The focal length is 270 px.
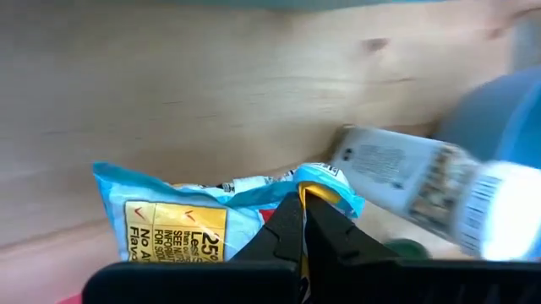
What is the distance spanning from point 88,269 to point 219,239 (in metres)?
0.104

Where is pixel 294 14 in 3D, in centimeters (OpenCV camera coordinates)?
(1.3, -8.3, 16.1)

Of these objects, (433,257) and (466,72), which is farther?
(433,257)

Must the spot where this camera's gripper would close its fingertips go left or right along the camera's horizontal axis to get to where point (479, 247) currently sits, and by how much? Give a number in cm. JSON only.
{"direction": "right", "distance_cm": 7.0}

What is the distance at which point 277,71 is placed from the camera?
16.5 centimetres

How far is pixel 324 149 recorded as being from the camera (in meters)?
0.192

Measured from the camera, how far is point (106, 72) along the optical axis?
13.0cm

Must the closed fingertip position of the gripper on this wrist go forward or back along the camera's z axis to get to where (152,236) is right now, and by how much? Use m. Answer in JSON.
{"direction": "back", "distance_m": 0.018}

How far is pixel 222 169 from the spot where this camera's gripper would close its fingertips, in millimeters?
69

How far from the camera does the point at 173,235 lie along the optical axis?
91mm

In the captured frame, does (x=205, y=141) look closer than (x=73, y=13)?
No

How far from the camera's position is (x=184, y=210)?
9.4 centimetres

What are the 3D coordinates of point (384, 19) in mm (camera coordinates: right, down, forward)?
(77, -94, 189)

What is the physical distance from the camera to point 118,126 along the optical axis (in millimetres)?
137

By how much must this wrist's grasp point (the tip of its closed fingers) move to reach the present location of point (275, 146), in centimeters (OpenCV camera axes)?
(-0.8, -2.4, 6.7)

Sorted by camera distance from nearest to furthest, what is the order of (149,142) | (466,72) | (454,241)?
(454,241)
(149,142)
(466,72)

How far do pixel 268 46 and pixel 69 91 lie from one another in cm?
10.3

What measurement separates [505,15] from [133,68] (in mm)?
308

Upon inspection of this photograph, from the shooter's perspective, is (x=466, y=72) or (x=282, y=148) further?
(x=466, y=72)

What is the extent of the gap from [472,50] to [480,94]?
0.073m

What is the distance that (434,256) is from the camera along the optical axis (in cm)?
28.0

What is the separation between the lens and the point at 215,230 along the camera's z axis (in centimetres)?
9.3

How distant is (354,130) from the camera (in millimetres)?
178

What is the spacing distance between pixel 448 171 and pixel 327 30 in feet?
0.360

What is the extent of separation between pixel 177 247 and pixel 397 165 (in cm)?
10.9

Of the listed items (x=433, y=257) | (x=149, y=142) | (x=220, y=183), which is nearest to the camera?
(x=149, y=142)

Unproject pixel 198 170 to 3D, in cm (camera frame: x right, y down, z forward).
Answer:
(-4.3, 0.9, 15.9)
